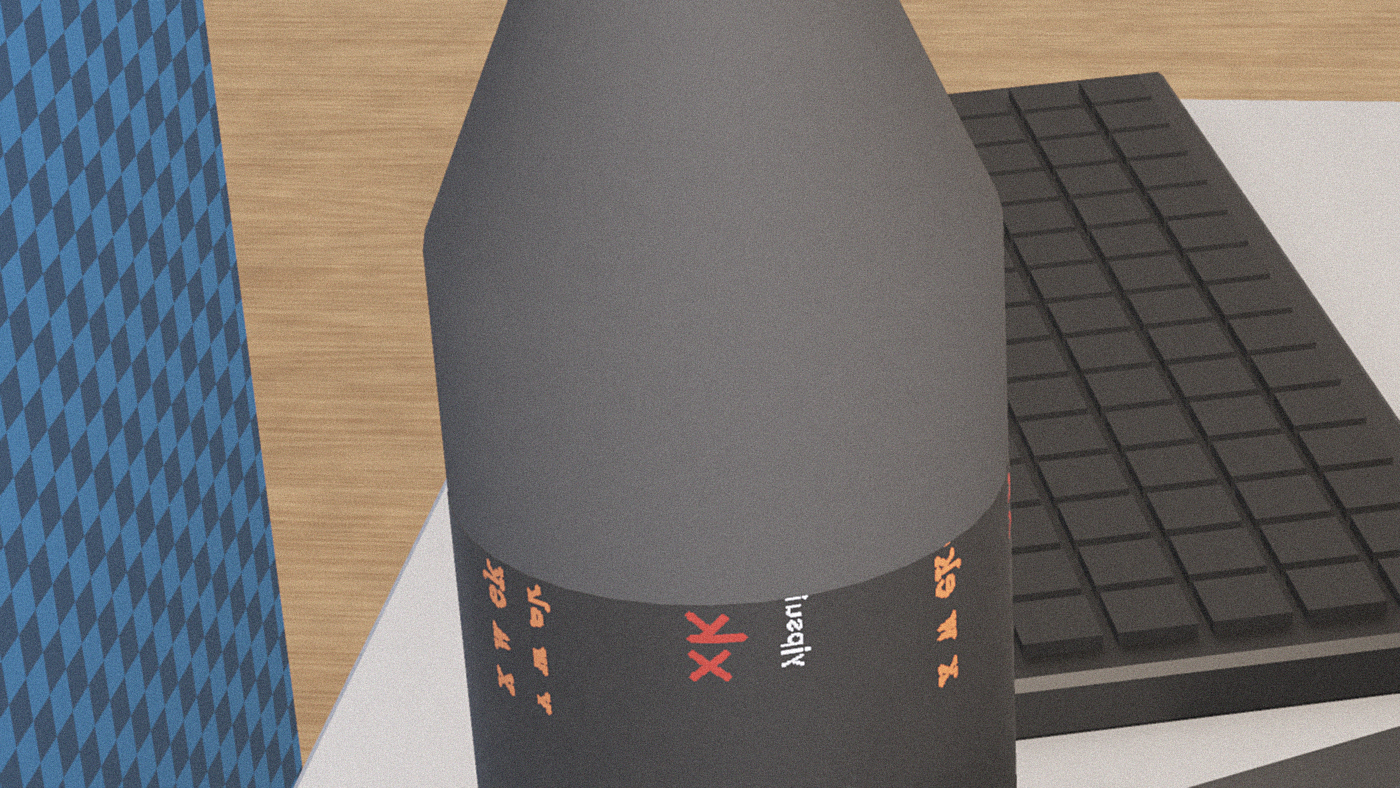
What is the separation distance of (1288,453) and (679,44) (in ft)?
1.162

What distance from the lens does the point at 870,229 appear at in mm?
438

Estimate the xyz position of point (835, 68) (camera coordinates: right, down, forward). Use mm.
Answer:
(17, -40, 437)

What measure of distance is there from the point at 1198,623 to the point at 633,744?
0.846 feet

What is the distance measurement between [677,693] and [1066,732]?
0.820ft

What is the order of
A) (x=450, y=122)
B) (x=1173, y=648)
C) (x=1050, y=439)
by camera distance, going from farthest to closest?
(x=450, y=122)
(x=1050, y=439)
(x=1173, y=648)

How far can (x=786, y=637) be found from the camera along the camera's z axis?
0.452m

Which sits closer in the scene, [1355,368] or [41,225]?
[1355,368]

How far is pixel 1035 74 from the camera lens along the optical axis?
3148 millimetres

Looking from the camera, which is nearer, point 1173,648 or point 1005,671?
point 1005,671

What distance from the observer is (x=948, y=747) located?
0.473 meters

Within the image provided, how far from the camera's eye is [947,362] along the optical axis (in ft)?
1.475

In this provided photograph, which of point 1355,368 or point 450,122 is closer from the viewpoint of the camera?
point 1355,368

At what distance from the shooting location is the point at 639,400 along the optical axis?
43.8cm

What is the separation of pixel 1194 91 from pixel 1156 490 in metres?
2.383

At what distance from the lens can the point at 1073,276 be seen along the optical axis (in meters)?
0.842

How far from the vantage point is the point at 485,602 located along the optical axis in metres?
0.471

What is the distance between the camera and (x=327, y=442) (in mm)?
2594

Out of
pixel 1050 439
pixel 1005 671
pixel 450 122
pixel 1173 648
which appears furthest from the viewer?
pixel 450 122

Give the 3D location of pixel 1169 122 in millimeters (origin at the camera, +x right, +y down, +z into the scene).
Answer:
(122, -71, 929)

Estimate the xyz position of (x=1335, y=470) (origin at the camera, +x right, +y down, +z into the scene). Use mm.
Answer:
(134, 16, 752)

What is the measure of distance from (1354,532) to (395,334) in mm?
2055

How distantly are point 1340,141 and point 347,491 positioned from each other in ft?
5.374
